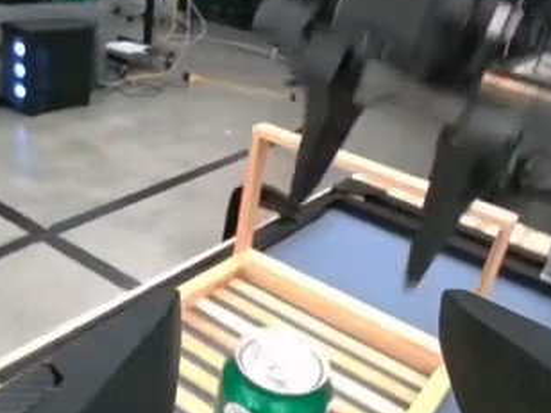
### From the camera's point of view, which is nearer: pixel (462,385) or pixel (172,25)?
Pixel (462,385).

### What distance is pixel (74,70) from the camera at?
3.37 m.

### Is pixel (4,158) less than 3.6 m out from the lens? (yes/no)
Yes.

